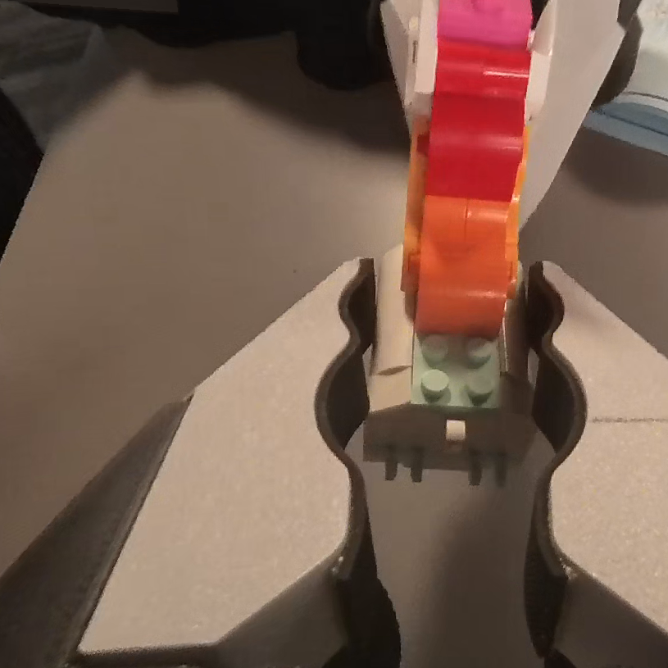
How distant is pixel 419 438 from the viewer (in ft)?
0.41

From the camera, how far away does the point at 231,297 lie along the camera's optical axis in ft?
0.82

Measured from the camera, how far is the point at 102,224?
0.997ft

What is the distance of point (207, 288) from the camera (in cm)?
25.8

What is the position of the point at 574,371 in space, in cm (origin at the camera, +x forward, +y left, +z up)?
(9.5, -3.7, -0.6)

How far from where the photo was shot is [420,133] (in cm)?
11.6

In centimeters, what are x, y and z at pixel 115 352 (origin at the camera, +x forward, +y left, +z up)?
(25.2, 7.2, -0.6)

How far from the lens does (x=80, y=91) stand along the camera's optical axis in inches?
15.24

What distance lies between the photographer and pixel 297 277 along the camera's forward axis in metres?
0.25

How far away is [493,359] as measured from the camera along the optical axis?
0.12m

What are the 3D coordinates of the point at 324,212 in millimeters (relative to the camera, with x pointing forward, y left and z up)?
(264, 0, 48)

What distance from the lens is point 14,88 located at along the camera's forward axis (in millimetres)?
1944
